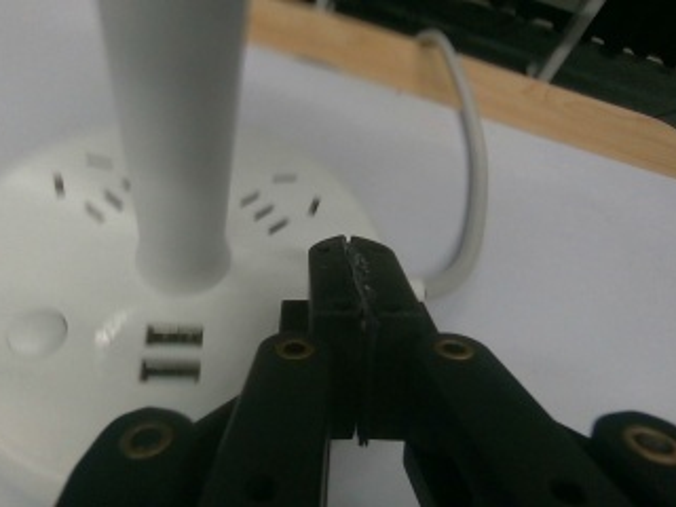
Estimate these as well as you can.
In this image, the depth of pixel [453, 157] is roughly 224 millimeters.
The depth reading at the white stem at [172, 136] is 78 millimeters.
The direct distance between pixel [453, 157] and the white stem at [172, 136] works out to 170 millimeters.
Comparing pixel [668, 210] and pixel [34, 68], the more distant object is pixel [668, 210].
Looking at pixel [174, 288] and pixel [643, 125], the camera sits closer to pixel [174, 288].
